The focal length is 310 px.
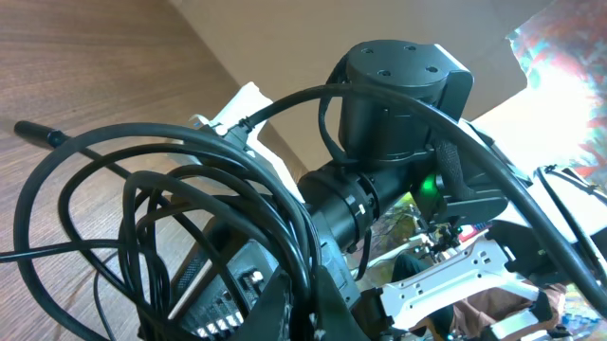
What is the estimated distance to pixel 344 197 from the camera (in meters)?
0.194

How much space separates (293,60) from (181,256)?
0.625 metres

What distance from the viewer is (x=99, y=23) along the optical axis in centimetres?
53.8

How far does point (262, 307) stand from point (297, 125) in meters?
0.886

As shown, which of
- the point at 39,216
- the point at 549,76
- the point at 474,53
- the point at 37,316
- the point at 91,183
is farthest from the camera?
the point at 549,76

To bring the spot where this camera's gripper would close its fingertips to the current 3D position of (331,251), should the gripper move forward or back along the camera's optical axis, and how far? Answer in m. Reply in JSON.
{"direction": "forward", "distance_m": 0.068}

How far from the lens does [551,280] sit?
0.376m

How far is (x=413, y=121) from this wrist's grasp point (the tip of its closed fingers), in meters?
0.120

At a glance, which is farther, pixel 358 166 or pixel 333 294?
pixel 358 166

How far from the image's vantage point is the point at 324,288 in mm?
75

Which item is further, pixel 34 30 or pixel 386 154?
pixel 34 30

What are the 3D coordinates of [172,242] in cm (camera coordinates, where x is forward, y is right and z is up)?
(42.2, -18.2, -9.7)

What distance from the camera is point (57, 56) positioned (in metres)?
0.427

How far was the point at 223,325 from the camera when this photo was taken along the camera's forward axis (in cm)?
15.0

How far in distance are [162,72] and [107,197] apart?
1.107 ft

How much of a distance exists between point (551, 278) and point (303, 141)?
69.4 cm

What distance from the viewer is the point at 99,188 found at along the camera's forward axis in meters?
0.374

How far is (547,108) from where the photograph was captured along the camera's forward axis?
2091mm

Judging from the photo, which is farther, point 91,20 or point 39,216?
point 91,20

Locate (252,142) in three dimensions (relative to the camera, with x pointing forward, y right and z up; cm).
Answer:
(16.4, -2.7, 1.5)

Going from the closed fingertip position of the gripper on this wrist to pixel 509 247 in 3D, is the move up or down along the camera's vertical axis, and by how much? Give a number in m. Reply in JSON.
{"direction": "down", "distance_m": 0.066}

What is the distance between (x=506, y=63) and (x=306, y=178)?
2.778 ft

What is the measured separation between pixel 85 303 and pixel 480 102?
37.42 inches

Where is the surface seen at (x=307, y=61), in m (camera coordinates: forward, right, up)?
(0.852, 0.010, 0.306)

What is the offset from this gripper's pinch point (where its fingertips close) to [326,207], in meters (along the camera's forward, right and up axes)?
(0.094, 0.015, 0.011)

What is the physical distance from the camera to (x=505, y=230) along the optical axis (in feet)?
1.321

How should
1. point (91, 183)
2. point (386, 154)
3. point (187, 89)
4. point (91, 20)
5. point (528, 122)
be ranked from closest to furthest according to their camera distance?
point (386, 154) < point (91, 183) < point (91, 20) < point (187, 89) < point (528, 122)
